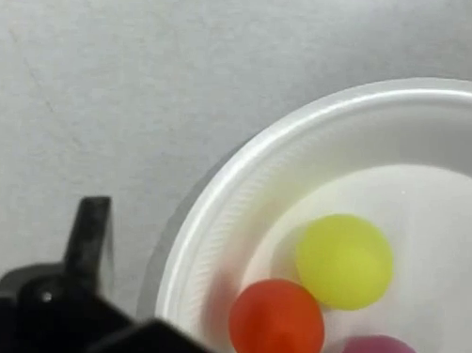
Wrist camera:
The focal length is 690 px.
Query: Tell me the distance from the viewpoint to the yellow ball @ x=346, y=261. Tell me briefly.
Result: From the viewpoint of this photo, the yellow ball @ x=346, y=261 is 27.6 centimetres away.
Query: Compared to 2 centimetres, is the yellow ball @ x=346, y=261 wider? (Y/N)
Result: Y
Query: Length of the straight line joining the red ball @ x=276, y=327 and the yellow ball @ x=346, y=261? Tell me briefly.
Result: Going straight from the red ball @ x=276, y=327 to the yellow ball @ x=346, y=261 covers 3.8 centimetres.
